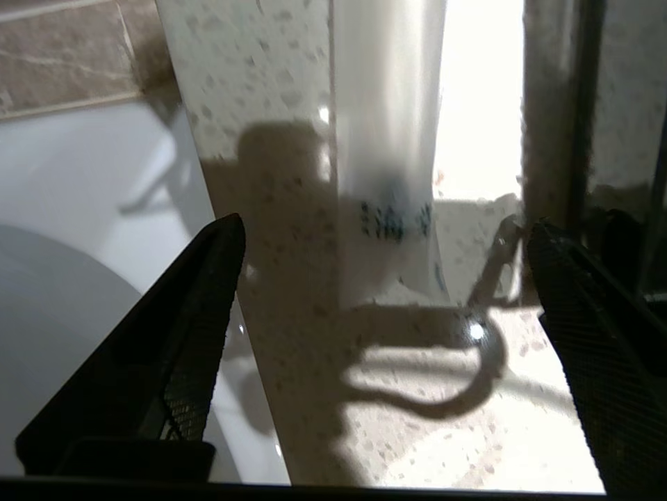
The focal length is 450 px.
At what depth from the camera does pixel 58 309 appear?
35.81 inches

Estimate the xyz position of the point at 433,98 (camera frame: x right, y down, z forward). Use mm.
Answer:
(27, -41, 119)

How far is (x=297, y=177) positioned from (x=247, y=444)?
44.0 cm

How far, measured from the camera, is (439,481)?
0.187m

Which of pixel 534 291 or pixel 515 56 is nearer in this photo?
pixel 515 56

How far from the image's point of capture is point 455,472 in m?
0.184

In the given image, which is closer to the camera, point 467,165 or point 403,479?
point 467,165

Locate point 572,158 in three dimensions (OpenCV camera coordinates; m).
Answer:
(0.070, -0.027, 0.129)

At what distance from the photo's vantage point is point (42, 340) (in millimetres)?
926

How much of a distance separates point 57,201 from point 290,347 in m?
0.334

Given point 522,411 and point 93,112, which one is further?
point 93,112

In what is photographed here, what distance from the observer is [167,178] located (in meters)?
0.382

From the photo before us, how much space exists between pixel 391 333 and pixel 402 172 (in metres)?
0.063

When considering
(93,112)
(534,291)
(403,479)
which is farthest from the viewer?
(93,112)

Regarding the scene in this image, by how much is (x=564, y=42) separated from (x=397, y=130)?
51 millimetres

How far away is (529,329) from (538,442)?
55 millimetres

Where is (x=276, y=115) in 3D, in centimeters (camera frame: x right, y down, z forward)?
(-1.7, -3.9, 13.2)

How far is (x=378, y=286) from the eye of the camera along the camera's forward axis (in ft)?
0.438

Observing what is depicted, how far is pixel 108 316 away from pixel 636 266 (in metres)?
0.941

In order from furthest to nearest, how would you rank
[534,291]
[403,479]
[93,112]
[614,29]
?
[93,112], [403,479], [534,291], [614,29]

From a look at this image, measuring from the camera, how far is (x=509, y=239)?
142 mm

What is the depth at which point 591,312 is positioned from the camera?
0.096 m

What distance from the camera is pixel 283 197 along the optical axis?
142 mm
